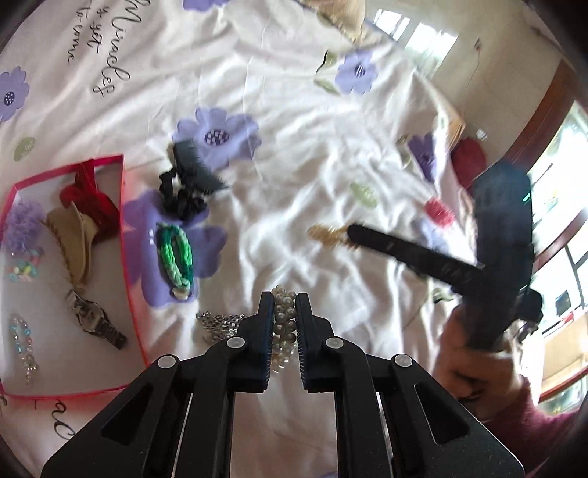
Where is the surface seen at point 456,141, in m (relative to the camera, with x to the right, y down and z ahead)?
(1.062, -0.614, 0.990)

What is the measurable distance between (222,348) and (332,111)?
63.1cm

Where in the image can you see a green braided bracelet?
[175, 254]

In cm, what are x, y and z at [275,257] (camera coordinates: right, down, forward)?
(-1.0, 1.9, 27.6)

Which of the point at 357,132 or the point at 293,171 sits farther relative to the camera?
the point at 357,132

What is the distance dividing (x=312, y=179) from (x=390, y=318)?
0.251m

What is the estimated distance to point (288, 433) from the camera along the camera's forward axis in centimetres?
14.4

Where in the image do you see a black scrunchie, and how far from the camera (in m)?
(181,195), 0.275 m

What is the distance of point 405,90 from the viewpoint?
591 millimetres

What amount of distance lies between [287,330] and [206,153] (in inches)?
13.03

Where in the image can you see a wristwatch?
(92, 317)

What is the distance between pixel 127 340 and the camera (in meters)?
0.155

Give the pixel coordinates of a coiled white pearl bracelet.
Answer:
(284,323)

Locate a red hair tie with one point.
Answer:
(92, 199)

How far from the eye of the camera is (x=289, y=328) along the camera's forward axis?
0.112 meters

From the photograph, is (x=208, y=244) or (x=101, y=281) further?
(x=208, y=244)

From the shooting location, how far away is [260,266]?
262mm

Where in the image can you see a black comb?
(194, 165)

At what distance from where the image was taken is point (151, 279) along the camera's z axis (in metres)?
0.201

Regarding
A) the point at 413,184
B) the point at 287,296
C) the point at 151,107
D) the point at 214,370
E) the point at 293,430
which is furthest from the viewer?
the point at 413,184

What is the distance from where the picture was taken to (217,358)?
6.9 cm

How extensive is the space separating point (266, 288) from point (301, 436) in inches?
6.38

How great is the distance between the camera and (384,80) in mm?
557
